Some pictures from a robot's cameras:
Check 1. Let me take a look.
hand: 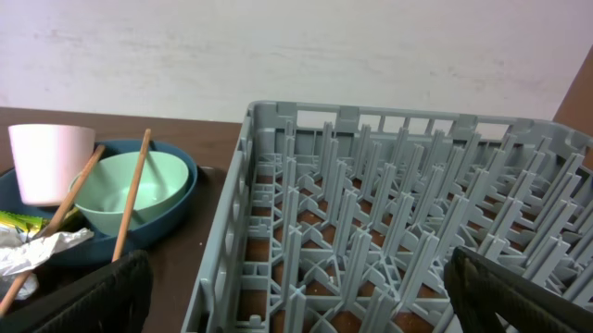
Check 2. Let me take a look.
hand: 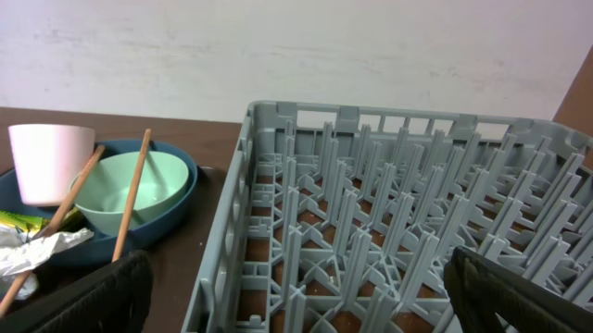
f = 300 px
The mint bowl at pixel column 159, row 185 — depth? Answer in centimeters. 37.9
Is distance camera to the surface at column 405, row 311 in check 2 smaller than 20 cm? No.
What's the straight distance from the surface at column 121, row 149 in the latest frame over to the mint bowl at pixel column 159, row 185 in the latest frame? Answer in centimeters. 7.0
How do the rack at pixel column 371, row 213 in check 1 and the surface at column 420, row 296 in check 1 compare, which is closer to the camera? surface at column 420, row 296 in check 1
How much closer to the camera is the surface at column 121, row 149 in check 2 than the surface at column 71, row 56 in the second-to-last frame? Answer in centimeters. 16.2
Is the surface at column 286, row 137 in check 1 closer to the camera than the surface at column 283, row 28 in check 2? Yes.
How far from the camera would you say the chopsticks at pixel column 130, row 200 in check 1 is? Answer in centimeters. 28.6
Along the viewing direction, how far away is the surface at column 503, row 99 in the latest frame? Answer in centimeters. 60.0
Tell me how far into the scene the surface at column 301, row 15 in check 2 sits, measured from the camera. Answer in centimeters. 52.0
